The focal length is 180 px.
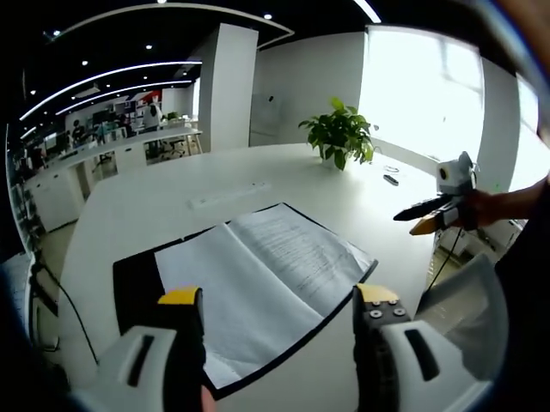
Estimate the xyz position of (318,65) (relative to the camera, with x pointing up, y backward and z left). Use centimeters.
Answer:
(226.9, -223.1, -66.0)

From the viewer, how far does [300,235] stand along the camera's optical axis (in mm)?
402

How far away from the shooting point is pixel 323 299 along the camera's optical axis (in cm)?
25.6

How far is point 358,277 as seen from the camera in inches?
11.59

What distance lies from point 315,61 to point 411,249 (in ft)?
10.189

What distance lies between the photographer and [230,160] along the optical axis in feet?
2.985

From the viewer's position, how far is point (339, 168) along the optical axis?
2.665 ft

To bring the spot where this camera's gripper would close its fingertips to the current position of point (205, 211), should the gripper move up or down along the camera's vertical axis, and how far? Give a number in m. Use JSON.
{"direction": "up", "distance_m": 0.043}

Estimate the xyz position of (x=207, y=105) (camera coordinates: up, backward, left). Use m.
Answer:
(1.572, -2.364, 1.090)

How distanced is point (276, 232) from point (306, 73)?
10.153 ft

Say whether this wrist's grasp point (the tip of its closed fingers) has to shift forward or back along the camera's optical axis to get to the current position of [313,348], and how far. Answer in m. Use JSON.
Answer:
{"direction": "forward", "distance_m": 0.075}

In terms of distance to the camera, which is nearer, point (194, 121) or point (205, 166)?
point (205, 166)

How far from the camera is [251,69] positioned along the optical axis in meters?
2.347

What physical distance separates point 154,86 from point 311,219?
25.599ft

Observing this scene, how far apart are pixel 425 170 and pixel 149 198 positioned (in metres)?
2.552

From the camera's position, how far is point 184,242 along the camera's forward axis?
1.148 ft

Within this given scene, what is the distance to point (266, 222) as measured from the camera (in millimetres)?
432

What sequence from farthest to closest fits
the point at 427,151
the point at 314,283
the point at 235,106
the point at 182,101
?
the point at 182,101 > the point at 235,106 > the point at 427,151 > the point at 314,283

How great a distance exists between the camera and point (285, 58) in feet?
8.410

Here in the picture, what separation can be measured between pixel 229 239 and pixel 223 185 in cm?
30.3

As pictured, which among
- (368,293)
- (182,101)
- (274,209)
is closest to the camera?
(368,293)

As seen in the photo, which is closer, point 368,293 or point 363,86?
point 368,293

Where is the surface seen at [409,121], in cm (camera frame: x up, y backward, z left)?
(107.3, -166.2, -167.4)

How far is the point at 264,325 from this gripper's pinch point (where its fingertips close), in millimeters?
152

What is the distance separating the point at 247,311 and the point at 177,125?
4.554 m

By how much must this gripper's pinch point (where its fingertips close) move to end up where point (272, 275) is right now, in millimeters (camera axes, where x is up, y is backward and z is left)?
(-61, -181, 12)
